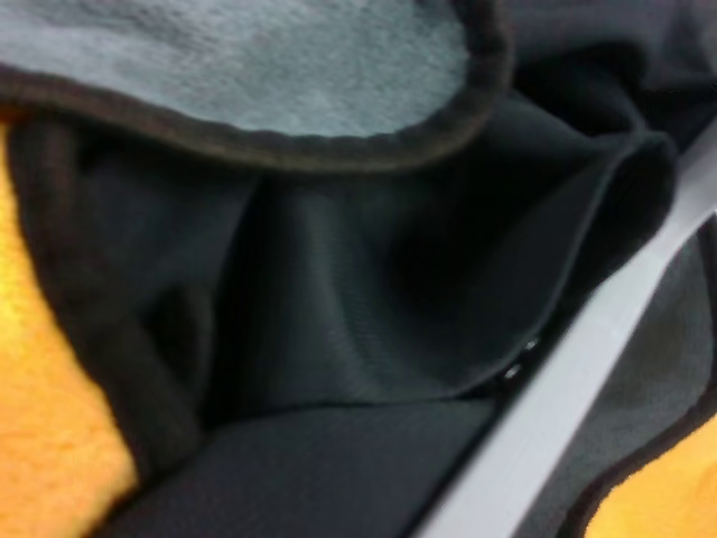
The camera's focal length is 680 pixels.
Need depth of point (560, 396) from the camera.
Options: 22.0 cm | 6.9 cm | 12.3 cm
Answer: 12.3 cm
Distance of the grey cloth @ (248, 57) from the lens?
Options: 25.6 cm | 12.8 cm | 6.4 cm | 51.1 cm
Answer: 12.8 cm
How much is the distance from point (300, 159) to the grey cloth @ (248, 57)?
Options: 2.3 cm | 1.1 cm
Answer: 2.3 cm
